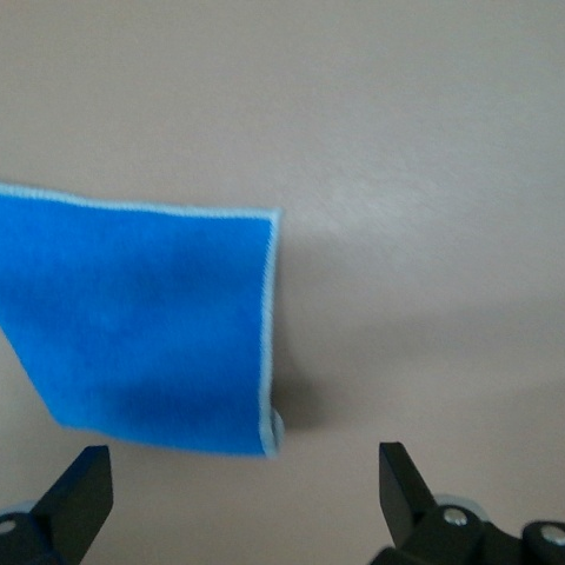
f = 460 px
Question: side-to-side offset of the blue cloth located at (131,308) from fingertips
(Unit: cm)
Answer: 7.1 cm to the left.

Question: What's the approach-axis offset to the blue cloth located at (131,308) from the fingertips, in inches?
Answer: 3.9 in.

